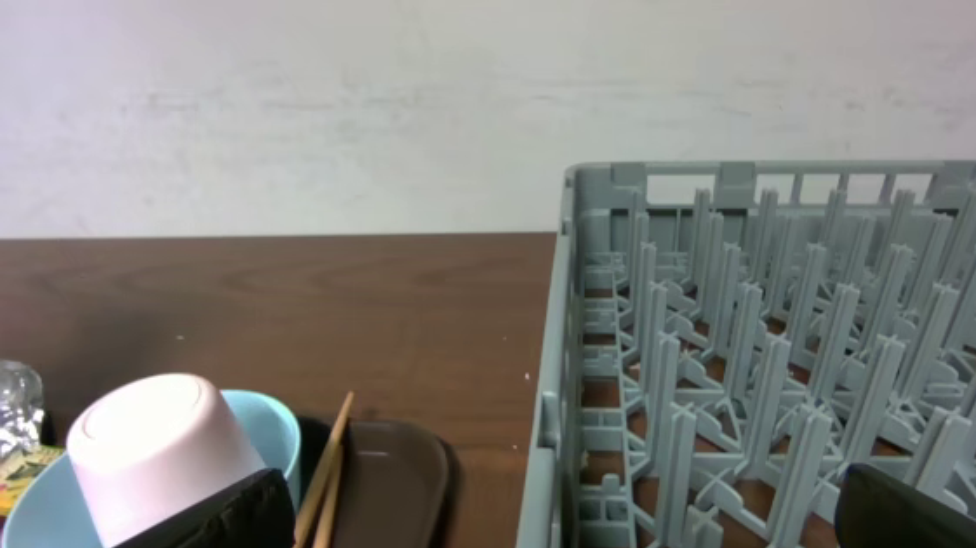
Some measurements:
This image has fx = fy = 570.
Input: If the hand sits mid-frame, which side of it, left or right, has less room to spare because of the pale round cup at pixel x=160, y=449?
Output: left
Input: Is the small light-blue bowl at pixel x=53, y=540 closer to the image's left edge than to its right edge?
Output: yes
